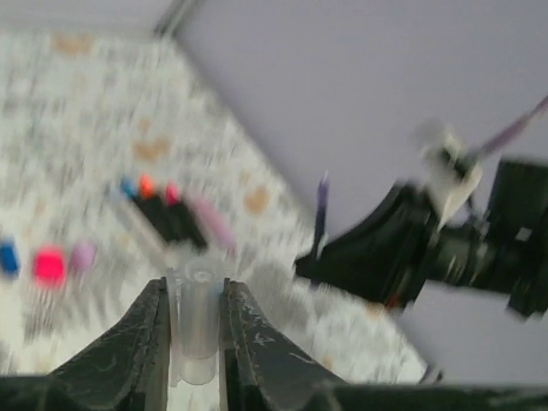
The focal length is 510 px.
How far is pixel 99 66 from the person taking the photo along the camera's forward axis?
2.376 feet

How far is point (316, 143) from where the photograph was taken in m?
0.841

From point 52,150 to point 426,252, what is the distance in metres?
0.413

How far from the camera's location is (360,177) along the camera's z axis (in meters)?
0.816

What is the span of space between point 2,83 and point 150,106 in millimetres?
218

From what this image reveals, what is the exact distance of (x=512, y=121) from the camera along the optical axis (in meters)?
0.704

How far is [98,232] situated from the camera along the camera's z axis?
1.747 feet

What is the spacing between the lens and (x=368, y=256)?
0.448 m

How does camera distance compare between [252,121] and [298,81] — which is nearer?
[298,81]

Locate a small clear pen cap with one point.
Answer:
(195, 331)

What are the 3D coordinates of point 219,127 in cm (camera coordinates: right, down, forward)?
(-9.1, -12.7, 83.4)

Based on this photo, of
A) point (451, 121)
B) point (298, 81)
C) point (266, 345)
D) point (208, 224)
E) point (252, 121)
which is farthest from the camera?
point (252, 121)

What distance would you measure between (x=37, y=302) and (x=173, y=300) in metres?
0.368

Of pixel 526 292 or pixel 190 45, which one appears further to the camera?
pixel 190 45

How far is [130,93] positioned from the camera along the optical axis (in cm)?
72.9

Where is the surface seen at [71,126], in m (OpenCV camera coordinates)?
(-0.251, -0.098, 0.605)

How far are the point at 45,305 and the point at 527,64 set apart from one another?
63.5 centimetres

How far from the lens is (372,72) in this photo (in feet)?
2.544
